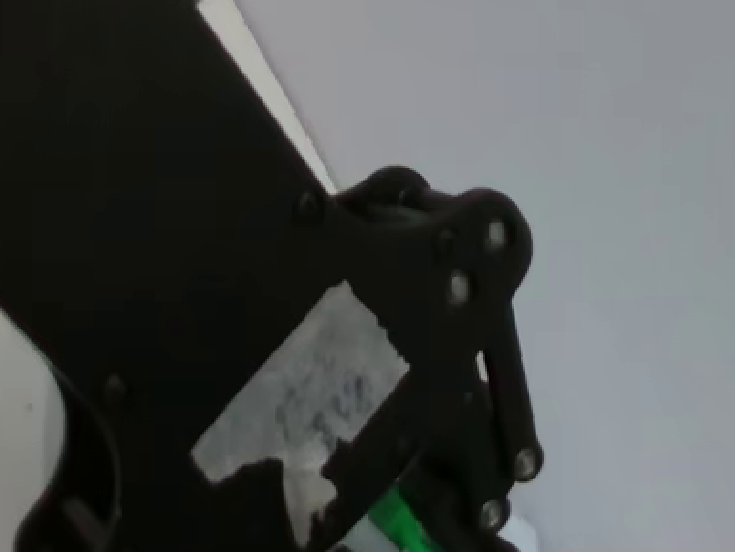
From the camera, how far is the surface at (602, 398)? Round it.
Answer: approx. 18 in
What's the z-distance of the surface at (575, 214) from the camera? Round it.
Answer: approx. 18 in
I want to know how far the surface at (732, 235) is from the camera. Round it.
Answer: approx. 16 in
